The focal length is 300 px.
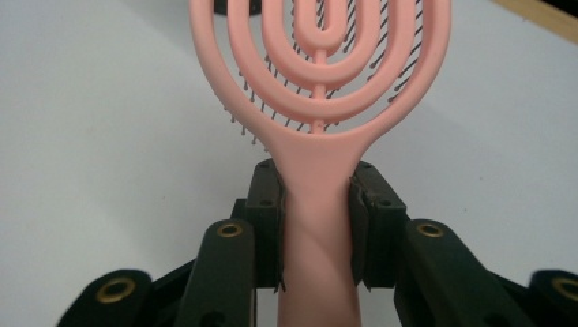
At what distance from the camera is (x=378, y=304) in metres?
0.14

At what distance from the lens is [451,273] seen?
0.178ft

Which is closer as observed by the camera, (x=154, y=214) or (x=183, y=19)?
(x=154, y=214)

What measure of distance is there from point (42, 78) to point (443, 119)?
0.27 metres

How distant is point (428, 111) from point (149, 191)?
19.4cm

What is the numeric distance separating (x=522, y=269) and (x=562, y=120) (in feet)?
0.44

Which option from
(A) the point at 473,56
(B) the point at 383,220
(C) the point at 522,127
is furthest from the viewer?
(A) the point at 473,56

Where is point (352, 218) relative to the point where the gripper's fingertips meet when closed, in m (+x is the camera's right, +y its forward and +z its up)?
(0.010, -0.027, -0.009)

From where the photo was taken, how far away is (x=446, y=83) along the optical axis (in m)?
0.23

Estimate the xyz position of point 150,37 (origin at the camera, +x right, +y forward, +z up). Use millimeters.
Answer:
(-104, 223, 95)

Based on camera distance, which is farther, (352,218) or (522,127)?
(522,127)

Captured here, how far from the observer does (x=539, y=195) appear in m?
0.19

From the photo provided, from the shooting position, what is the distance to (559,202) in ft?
0.62

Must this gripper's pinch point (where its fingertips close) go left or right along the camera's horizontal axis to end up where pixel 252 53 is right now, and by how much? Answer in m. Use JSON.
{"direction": "left", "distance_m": 0.019}

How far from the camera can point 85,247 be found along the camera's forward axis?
0.15m

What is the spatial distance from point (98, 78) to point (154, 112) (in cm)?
4.9

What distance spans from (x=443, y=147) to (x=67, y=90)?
250 mm

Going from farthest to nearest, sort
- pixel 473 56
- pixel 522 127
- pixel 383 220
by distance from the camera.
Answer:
1. pixel 473 56
2. pixel 522 127
3. pixel 383 220

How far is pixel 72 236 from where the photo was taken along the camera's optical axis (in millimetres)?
147

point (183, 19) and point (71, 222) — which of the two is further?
point (183, 19)

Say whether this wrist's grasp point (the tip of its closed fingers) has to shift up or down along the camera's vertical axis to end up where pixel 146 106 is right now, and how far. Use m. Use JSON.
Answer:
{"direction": "up", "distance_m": 0.043}

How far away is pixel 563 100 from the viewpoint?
0.24 meters

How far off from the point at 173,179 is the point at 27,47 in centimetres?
15.0

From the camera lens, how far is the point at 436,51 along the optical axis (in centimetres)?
8.8

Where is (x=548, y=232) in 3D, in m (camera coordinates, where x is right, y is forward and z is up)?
(0.156, 0.176, -0.041)

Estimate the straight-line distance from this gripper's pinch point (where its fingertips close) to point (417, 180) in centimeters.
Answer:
10.2

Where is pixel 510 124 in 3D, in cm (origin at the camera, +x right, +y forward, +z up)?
(16.4, 21.7, 2.8)
